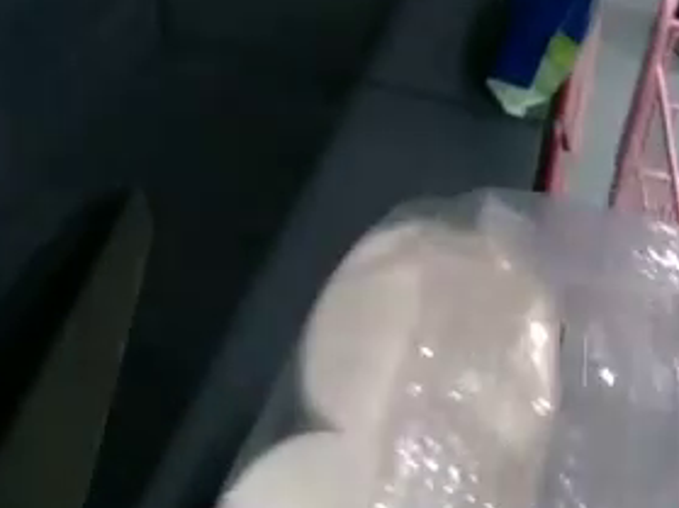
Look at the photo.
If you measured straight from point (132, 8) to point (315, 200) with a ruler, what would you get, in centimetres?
17.7 cm.
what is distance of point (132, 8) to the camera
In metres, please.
0.517 m.
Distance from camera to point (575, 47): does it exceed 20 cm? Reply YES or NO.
YES.
